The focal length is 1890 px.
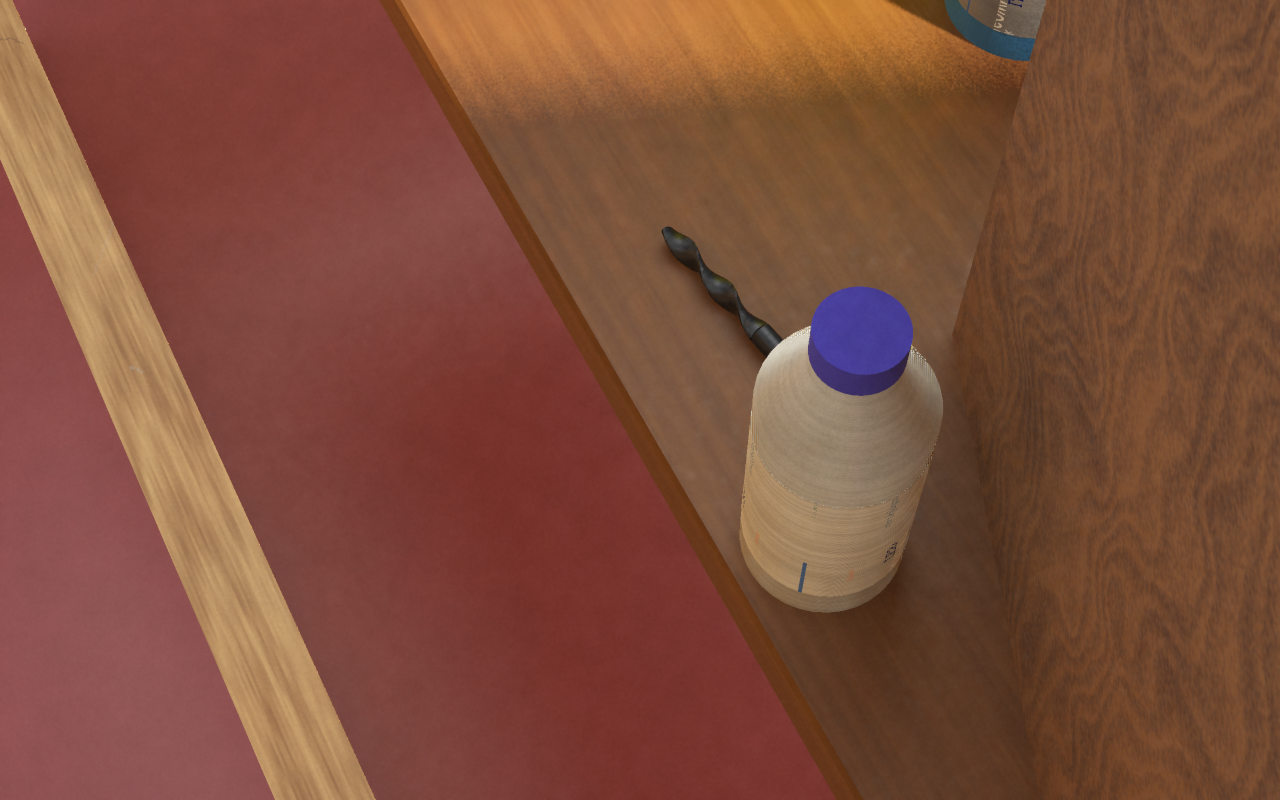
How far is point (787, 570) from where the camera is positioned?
0.649 m

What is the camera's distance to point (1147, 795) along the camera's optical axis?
514mm

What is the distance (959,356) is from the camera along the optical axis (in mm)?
715

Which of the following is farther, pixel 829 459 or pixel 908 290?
pixel 908 290

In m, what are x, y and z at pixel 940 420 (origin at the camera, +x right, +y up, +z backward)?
(0.094, -0.006, -0.591)

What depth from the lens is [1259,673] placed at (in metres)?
0.420

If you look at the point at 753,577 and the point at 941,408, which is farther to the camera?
the point at 753,577

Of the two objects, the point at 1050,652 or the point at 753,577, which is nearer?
the point at 1050,652

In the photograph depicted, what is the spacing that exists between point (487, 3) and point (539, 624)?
2.997 ft

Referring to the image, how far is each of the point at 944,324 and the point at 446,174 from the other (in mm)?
1192

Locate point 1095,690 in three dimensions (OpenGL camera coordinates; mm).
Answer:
(135, -86, -558)

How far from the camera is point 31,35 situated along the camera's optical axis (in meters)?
1.947

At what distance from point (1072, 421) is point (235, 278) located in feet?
4.447

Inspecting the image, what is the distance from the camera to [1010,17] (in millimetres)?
766

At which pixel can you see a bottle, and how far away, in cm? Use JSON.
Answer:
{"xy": [838, 453], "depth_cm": 57.5}

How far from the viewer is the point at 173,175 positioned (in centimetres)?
186.4

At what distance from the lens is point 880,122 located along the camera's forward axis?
2.535 ft

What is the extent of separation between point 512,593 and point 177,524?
1209mm
